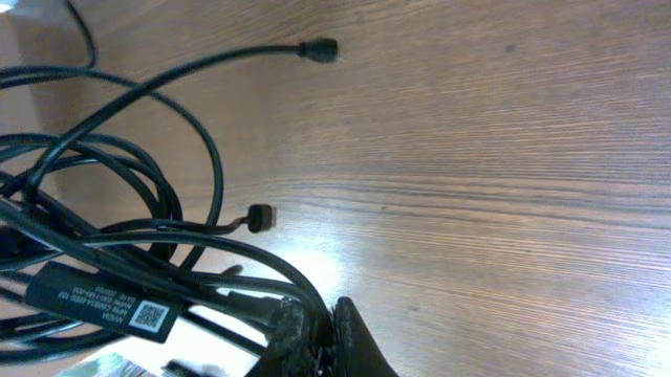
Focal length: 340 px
From the camera's viewpoint, the farther of the point at column 396, row 106 and the point at column 272, row 127 is the point at column 272, row 127.
The distance from the camera to the point at column 329, row 92 exceeds that to the point at column 515, row 45 by 92 millimeters.
The z-distance from the camera to the point at column 624, row 233 is 223 millimeters.
The point at column 515, row 45 and the point at column 272, row 127 are 243 millimeters apart.
In camera coordinates, the point at column 620, row 334 has a depth of 237 millimeters.
Measured from the camera, the point at column 444, row 102 is 270 millimeters away.
